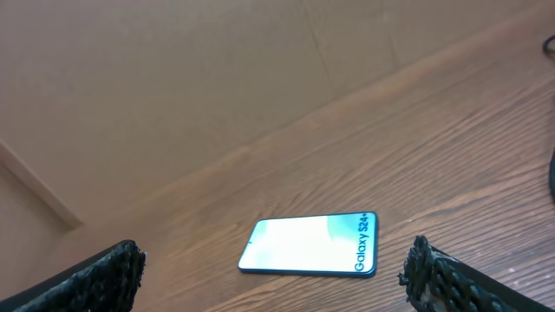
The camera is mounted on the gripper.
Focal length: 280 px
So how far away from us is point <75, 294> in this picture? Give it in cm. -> Estimated at 6.7 centimeters.
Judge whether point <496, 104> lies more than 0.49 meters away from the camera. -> No
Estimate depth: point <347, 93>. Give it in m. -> 0.618 meters from the camera.
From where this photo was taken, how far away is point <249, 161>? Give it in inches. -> 22.1 inches, roughly.
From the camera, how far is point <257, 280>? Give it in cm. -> Around 31.2 centimeters.
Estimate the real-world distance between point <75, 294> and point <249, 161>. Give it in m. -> approx 0.496 meters
